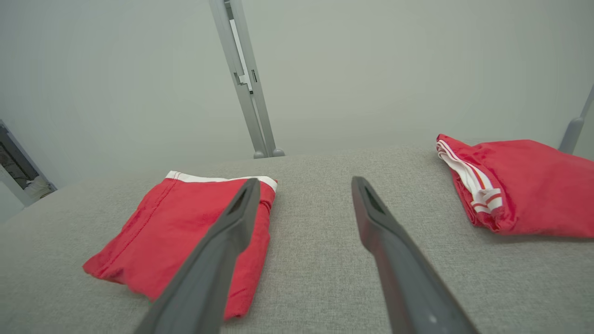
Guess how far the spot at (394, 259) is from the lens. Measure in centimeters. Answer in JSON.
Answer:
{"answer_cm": 7.0}
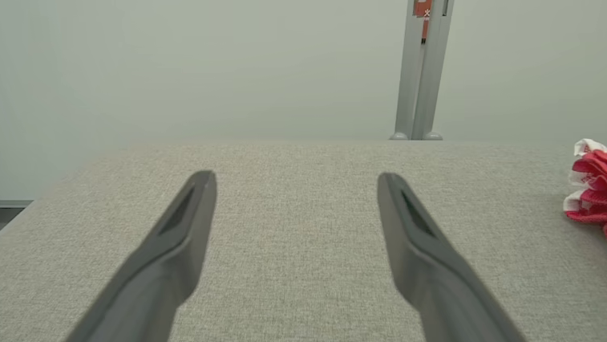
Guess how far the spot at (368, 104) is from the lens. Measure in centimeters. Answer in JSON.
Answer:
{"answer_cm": 78.0}
